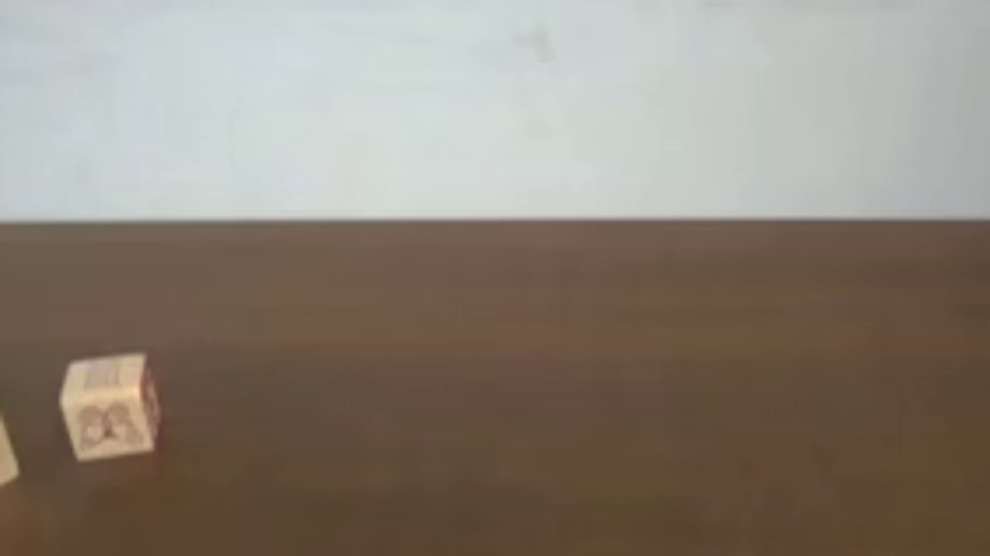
How wide do my fingers need to spread to hold the pale block near (106,396)? Reply in plain English.
From the image, the width of the pale block near (106,396) is estimated at 3.4 centimetres.
I want to know how far the pale block near (106,396) is from the camera. Reply in plain English.
The range from the camera to the pale block near (106,396) is 43.4 centimetres.
